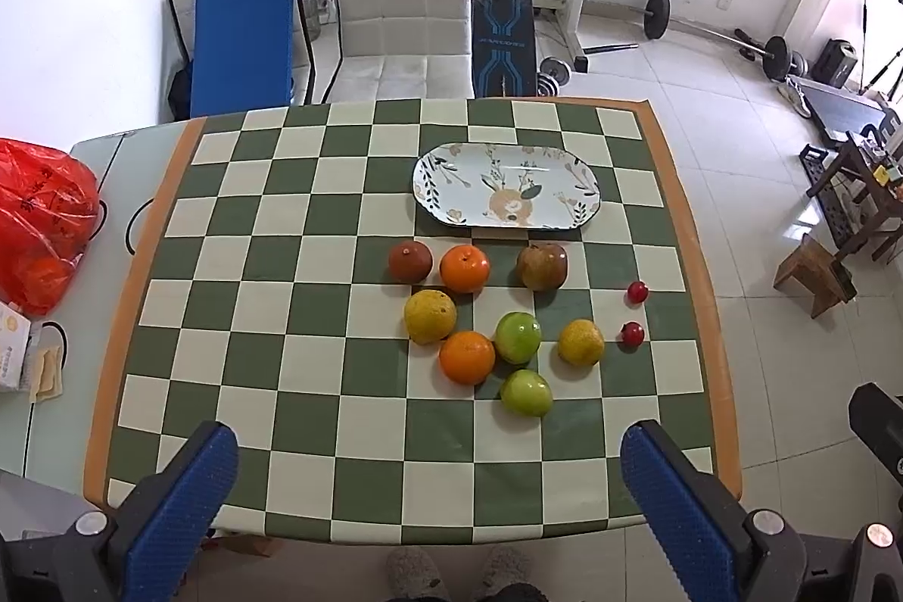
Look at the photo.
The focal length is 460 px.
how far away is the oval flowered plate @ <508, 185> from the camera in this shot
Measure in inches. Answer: 26.4 inches
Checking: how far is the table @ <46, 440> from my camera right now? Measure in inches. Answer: 19.2 inches
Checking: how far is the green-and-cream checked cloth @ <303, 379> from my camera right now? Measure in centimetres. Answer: 54.5 centimetres
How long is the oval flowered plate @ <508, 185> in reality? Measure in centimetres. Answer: 28.1 centimetres
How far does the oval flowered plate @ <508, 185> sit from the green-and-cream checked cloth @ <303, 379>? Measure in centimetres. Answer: 39.9 centimetres
